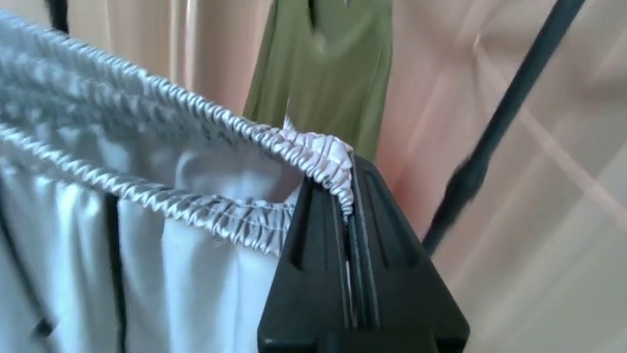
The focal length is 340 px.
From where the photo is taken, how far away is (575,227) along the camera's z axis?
22.31 inches

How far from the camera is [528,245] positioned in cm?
61.0

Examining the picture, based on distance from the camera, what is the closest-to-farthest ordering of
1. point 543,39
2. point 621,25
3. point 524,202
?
point 543,39
point 621,25
point 524,202

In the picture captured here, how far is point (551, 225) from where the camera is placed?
577 mm

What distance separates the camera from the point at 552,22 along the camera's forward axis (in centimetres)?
26.6

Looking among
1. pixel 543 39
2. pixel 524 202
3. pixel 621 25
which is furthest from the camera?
pixel 524 202

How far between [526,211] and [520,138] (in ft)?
0.467

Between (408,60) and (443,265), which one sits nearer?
(408,60)

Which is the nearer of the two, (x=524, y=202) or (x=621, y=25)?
(x=621, y=25)

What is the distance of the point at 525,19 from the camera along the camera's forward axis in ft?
1.420

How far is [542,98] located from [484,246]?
29.6cm

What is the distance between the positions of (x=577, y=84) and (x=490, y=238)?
298 millimetres

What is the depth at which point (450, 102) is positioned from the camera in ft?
1.694

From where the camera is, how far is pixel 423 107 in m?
0.534

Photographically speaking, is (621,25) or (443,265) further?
(443,265)

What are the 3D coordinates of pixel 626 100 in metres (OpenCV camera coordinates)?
(0.428, -0.104, 0.451)

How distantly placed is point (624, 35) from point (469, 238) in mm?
381

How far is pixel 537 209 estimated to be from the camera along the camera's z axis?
0.569 m

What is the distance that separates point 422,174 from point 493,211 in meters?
0.143

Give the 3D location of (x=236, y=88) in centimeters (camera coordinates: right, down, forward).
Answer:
(-16.8, -19.2, 73.7)

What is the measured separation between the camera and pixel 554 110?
0.481 metres

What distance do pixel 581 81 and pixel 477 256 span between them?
0.357m

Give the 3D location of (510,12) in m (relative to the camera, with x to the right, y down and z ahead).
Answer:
(0.257, -0.213, 0.432)
